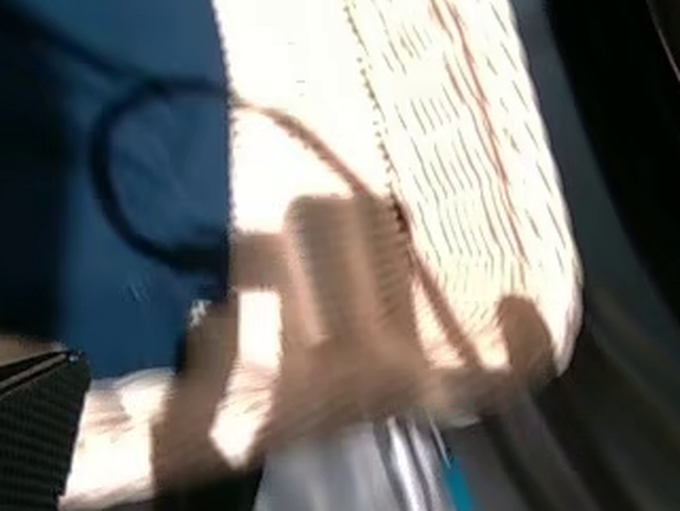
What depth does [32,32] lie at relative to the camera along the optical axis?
10.41 inches

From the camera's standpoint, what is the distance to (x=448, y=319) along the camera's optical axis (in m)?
0.288

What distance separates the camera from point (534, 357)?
0.263 metres

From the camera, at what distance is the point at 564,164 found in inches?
11.95

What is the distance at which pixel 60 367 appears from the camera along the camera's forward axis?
97 mm

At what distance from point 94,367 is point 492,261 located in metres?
0.137

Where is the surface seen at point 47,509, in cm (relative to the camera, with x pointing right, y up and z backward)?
(-3.3, -2.9, -9.4)

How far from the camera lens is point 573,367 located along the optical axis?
0.951 feet

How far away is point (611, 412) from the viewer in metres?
0.275

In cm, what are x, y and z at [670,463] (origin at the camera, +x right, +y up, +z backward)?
(10.2, -6.4, -25.0)

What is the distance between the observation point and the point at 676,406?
0.246m

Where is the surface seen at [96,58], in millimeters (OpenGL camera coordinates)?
(-78, 63, -272)

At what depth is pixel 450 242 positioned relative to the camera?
29.6cm
